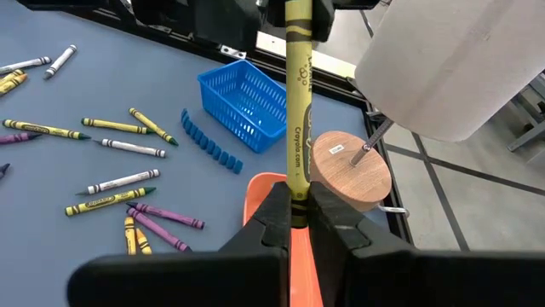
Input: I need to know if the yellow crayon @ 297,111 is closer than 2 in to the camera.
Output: no
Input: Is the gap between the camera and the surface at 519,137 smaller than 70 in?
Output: no
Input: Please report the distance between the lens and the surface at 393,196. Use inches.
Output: 17.4 in
